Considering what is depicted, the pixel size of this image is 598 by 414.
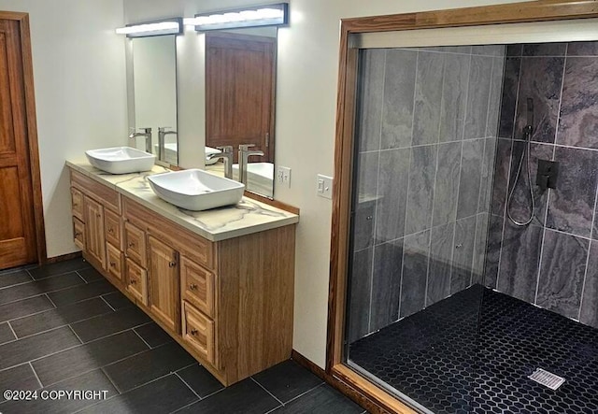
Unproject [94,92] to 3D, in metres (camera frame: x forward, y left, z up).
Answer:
(4.34, 1.70, 0.96)

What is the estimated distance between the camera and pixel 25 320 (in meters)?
3.40

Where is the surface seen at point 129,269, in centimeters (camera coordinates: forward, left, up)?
(351, 115, -42)

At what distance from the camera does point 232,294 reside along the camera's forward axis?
105 inches

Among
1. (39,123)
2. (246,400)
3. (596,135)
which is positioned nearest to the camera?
(246,400)

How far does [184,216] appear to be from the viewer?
2785 millimetres

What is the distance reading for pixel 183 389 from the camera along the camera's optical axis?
2725 mm

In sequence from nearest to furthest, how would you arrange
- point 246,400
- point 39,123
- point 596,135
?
1. point 246,400
2. point 596,135
3. point 39,123

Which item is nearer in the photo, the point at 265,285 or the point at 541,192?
the point at 265,285

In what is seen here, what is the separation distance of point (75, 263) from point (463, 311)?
3.15 meters

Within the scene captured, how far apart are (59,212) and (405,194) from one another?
2945mm

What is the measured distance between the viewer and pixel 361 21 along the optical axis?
2.29 meters

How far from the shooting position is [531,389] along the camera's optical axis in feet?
9.12

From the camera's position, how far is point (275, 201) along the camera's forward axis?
2980 mm

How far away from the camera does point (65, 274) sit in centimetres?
417

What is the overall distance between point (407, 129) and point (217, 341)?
1593mm

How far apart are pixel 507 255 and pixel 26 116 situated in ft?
12.6

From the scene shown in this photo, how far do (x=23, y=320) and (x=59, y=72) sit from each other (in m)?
1.95

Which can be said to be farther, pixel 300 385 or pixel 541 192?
pixel 541 192

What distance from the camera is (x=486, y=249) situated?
12.7 ft

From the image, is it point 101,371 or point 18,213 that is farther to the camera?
point 18,213

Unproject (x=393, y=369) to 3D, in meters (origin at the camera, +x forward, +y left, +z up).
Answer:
(2.88, -0.52, -0.90)

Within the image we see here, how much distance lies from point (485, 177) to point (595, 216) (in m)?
0.72
